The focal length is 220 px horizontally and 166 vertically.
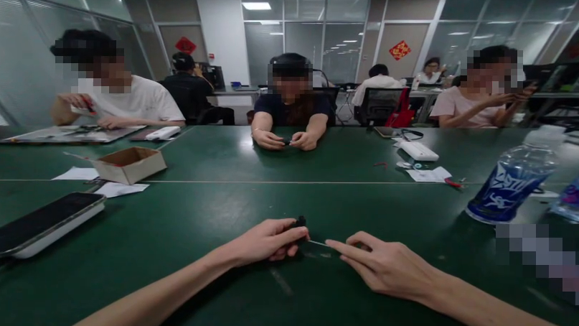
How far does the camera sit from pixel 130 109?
120.3 cm

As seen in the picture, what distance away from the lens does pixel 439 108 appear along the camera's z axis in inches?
52.79

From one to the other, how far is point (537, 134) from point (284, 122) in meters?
0.881

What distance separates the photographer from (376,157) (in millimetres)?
723

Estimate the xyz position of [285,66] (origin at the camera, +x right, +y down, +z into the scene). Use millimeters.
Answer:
(-16, -559, 995)

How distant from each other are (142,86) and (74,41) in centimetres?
29.6

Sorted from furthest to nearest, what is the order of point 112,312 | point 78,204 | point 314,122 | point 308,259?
point 314,122 → point 78,204 → point 308,259 → point 112,312

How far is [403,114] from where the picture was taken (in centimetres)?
213.5

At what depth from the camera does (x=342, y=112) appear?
10.532ft

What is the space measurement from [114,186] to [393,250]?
620mm

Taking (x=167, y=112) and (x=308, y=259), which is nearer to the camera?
(x=308, y=259)

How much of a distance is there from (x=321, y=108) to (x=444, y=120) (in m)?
0.826

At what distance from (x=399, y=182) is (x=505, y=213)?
217mm

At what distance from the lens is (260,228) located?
0.321 metres

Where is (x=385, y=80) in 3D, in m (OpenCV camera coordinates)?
(0.909, -1.040, 2.145)

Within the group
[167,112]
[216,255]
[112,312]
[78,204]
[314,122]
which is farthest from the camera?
[167,112]

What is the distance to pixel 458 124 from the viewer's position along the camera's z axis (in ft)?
4.309

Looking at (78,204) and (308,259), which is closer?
(308,259)

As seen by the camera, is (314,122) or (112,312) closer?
(112,312)

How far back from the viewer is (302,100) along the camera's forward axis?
1082 millimetres

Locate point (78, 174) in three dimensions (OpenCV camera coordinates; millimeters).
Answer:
(-578, 41, 616)

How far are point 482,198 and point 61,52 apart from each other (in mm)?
1543

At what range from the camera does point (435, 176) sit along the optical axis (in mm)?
597
